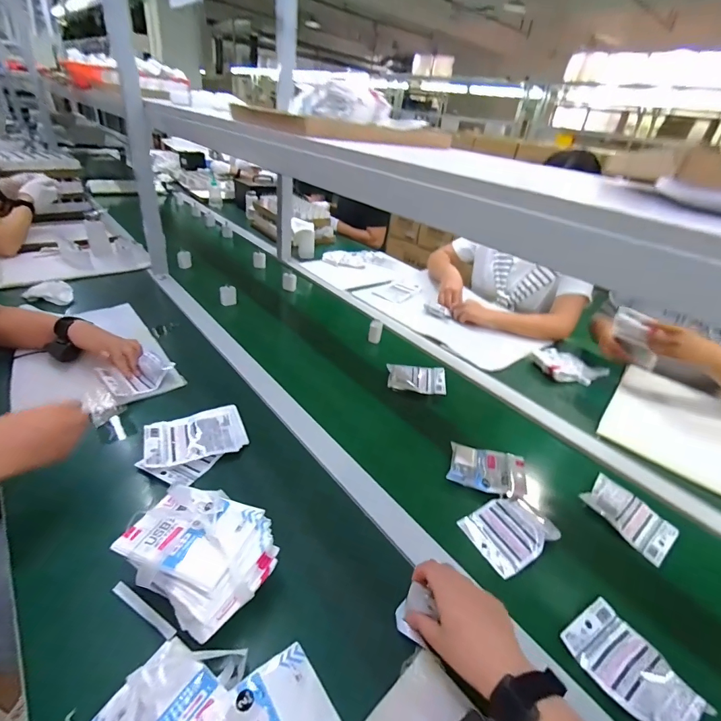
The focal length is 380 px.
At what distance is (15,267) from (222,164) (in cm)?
174.6

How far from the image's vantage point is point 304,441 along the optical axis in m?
0.669

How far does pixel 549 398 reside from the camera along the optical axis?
883 mm

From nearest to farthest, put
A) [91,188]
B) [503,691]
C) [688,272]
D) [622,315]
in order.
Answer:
[503,691]
[622,315]
[688,272]
[91,188]

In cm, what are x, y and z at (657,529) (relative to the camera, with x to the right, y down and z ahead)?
(47.9, 27.2, 61.9)

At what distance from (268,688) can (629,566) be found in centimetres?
55.4

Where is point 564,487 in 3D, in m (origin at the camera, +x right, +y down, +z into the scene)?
(0.375, 0.234, 0.706)

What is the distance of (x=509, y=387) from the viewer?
2.946 ft

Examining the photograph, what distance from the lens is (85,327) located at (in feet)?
2.388

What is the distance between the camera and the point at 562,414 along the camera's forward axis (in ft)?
2.777

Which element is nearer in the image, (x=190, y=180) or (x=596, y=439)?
(x=596, y=439)

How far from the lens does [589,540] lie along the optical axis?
2.140 ft

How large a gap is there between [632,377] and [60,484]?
1.227 meters

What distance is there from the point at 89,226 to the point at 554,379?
1.429 metres

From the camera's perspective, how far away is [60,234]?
1244 millimetres

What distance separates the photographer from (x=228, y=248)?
5.027ft

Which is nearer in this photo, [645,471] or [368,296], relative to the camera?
[645,471]

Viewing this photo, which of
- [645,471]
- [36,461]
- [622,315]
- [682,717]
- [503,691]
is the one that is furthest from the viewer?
[622,315]

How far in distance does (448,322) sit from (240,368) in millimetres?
629

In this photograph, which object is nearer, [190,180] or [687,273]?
[687,273]

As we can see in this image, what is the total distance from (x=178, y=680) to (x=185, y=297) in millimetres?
938

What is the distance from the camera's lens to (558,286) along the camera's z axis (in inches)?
45.95

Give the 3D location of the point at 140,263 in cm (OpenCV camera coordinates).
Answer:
(-70.8, -31.1, 123.4)
